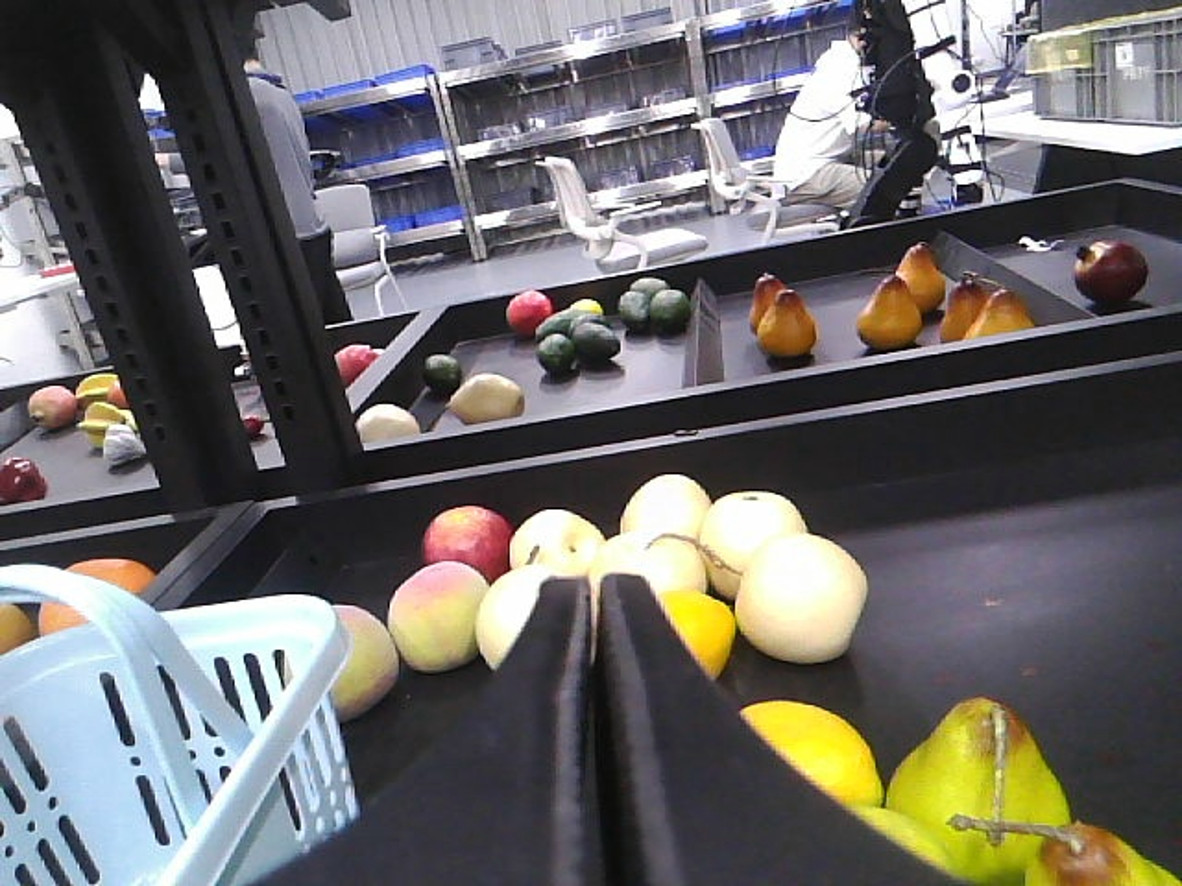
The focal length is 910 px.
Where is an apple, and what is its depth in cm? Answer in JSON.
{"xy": [1110, 266], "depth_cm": 108.0}
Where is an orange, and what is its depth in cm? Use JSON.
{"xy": [117, 567], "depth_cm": 76.8}
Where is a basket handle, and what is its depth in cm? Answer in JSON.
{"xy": [130, 622], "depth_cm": 31.1}
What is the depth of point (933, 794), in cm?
39.3
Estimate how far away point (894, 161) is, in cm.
236.6
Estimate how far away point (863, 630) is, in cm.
60.7
